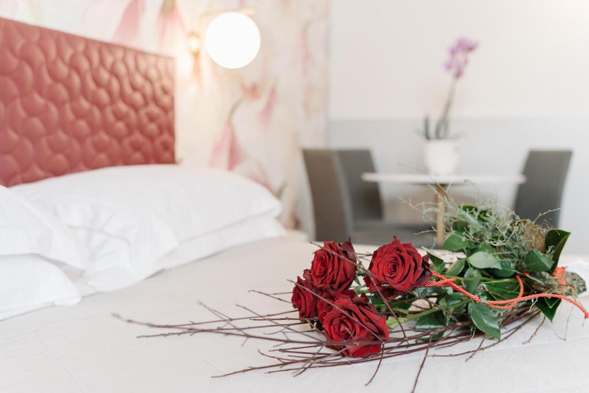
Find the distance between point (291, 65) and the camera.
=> 341 cm
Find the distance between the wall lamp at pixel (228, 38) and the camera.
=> 267 cm
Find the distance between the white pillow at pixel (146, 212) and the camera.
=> 207 cm
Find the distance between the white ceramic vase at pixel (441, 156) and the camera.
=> 320 cm
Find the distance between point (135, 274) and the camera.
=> 201 cm
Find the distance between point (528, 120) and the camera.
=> 341 cm
